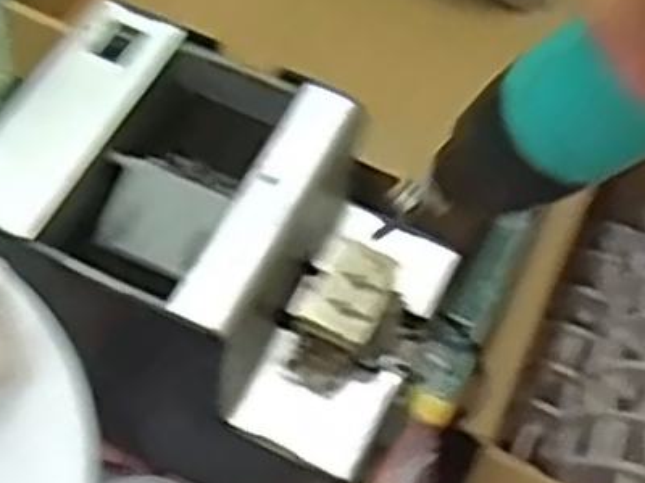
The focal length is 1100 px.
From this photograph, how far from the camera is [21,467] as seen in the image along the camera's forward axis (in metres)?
0.186

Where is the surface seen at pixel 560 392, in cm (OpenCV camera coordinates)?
(19.0, 12.2, 90.9)

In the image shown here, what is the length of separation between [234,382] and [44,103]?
13.4 cm

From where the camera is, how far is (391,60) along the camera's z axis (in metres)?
0.706

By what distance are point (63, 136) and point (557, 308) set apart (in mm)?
613

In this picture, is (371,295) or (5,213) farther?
(371,295)

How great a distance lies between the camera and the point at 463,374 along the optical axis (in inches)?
21.56

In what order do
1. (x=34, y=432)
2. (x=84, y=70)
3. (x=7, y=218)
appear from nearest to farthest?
(x=34, y=432), (x=7, y=218), (x=84, y=70)

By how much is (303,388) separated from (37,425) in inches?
10.20

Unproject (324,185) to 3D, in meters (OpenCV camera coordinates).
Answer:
(0.001, -0.024, 0.479)

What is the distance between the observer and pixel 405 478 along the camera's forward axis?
1.677 feet

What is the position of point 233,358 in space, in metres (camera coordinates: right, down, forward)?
(-0.036, 0.047, 0.438)

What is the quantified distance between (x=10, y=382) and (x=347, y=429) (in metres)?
0.260

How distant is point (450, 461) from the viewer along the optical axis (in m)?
0.611

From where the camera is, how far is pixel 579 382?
2.969 ft

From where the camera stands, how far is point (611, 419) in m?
0.819

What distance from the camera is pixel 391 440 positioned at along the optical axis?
0.527 m

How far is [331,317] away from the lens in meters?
0.440

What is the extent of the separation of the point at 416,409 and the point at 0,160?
0.235 metres

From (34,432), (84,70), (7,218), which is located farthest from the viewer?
(84,70)

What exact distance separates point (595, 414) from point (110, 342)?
44.8cm

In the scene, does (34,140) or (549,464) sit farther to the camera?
(549,464)

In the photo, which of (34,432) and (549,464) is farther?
(549,464)
